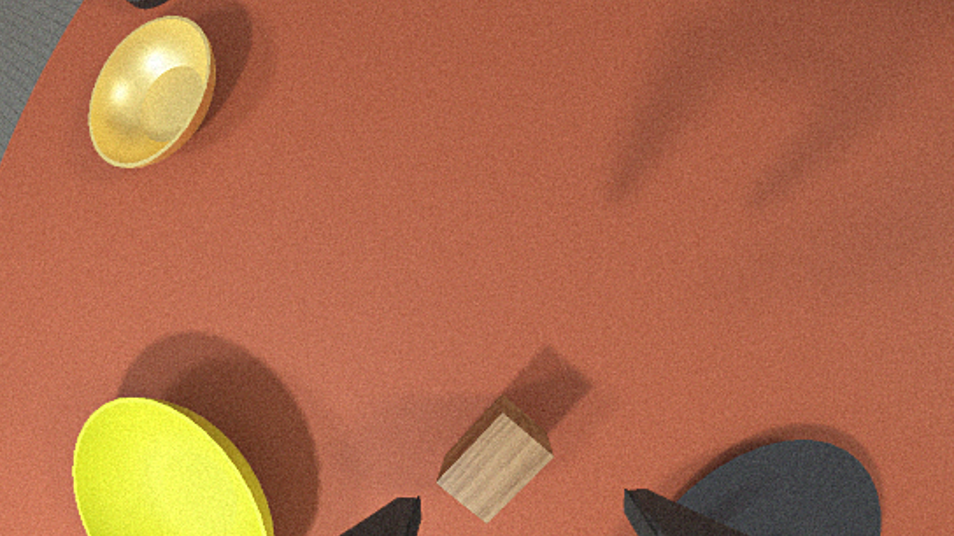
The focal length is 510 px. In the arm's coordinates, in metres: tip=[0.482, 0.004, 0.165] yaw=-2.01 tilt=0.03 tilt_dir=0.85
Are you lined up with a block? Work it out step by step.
Block: pixel (495, 459)
Going straight down, the gripper lands at: (512, 400)
Gap right in the picture ~ -0.011 m
Gap up in the picture ~ -0.023 m
Picture right, in the arm's axes = (cos(yaw), sin(yaw)) = (cos(-2.01), sin(-2.01)) = (-0.425, -0.905)
Picture up, in the arm's axes = (-sin(yaw), cos(yaw)) = (0.905, -0.425)
Move = gap right * picture right + gap up * picture up = -0.011 * (-0.425, -0.905) + (-0.023) * (0.905, -0.425) = (-0.016, 0.020) m
Goal = tip + move = (0.482, 0.004) + (-0.016, 0.020) = (0.466, 0.024) m
Length of the move = sqrt((-0.016)**2 + 0.020**2) = 0.026 m
Lined up (within 0.02 m)? 0.026 >= 0.02, so no
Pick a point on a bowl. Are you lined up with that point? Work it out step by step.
Bowl: pixel (172, 510)
Going straight down, the gripper lands at: (512, 400)
Gap right in the picture ~ -0.272 m
Gap up in the picture ~ -0.097 m
Picture right, in the arm's axes = (cos(yaw), sin(yaw)) = (cos(-2.01), sin(-2.01)) = (-0.425, -0.905)
Picture up, in the arm's axes = (-sin(yaw), cos(yaw)) = (0.905, -0.425)
Move = gap right * picture right + gap up * picture up = -0.272 * (-0.425, -0.905) + (-0.097) * (0.905, -0.425) = (0.028, 0.287) m
Goal = tip + move = (0.482, 0.004) + (0.028, 0.287) = (0.510, 0.291) m
Length of the move = sqrt(0.028**2 + 0.287**2) = 0.288 m
Lined up (within 0.02 m)? 0.288 >= 0.02, so no
